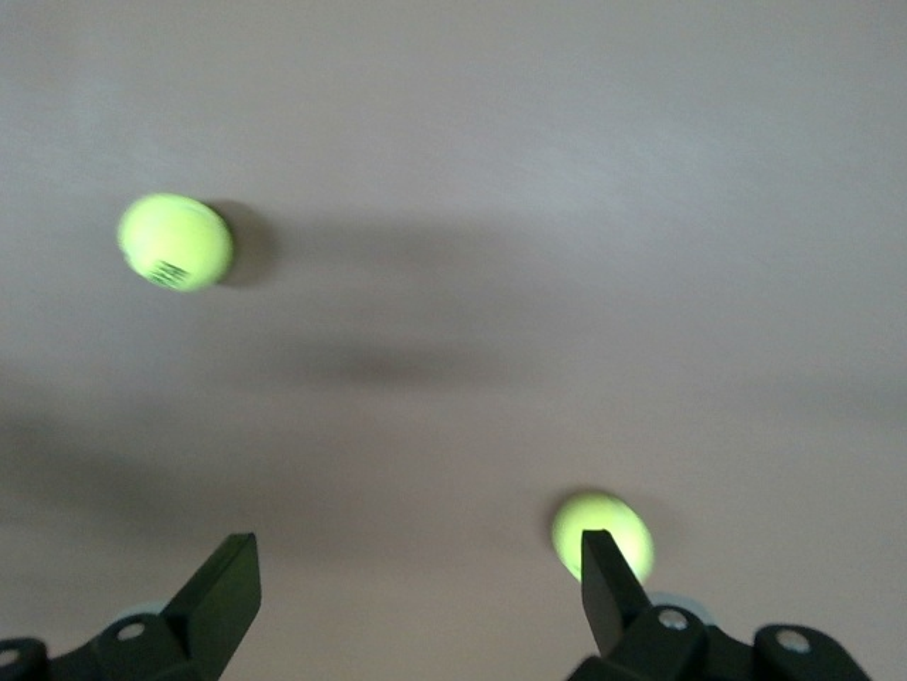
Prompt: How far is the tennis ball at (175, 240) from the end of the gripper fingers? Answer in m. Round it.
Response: 0.31

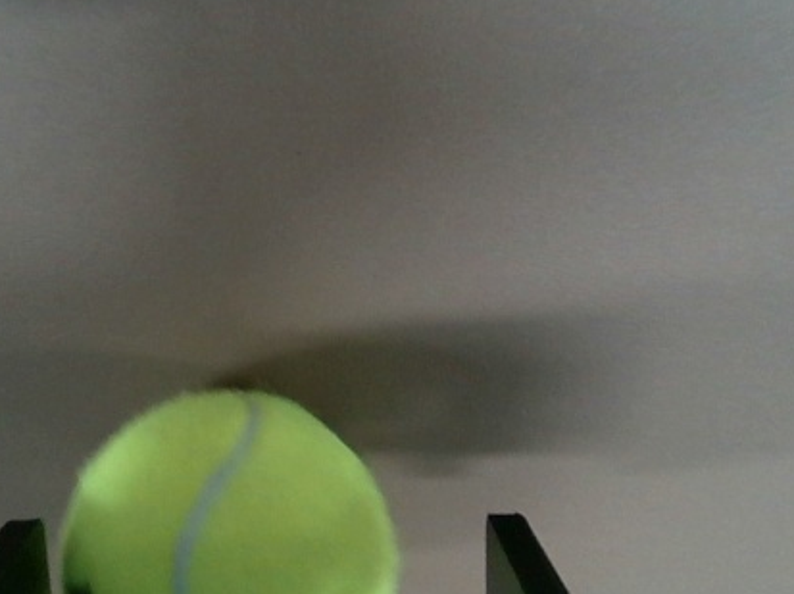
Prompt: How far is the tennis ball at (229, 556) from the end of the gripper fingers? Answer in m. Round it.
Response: 0.04

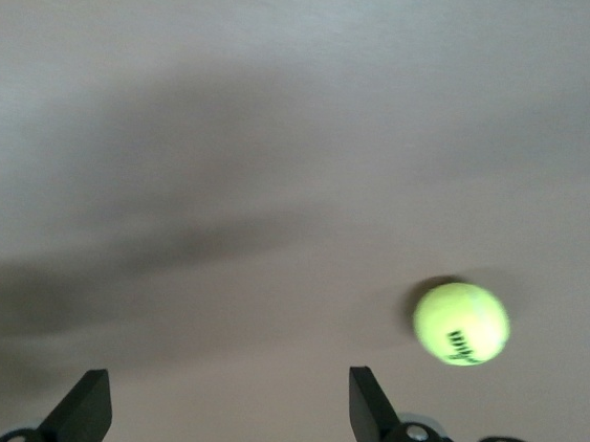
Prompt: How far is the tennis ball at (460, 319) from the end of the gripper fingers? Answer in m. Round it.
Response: 0.23

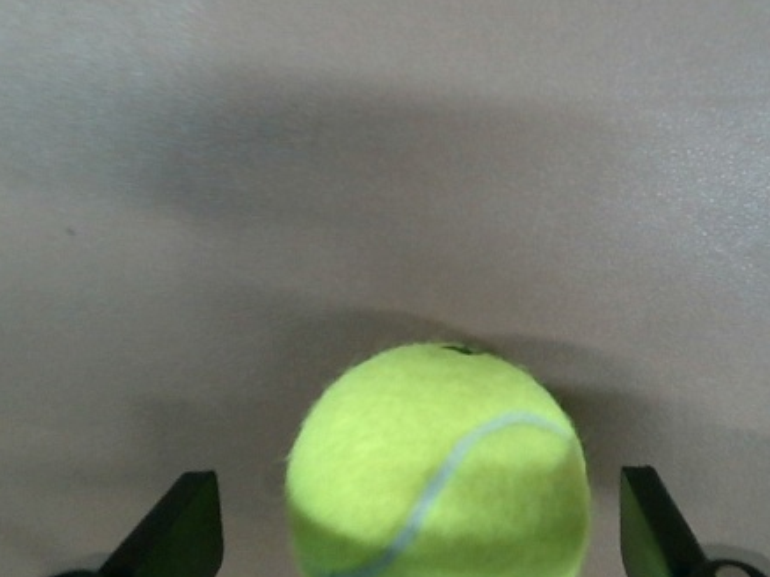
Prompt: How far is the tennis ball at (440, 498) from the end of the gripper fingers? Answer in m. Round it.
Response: 0.04

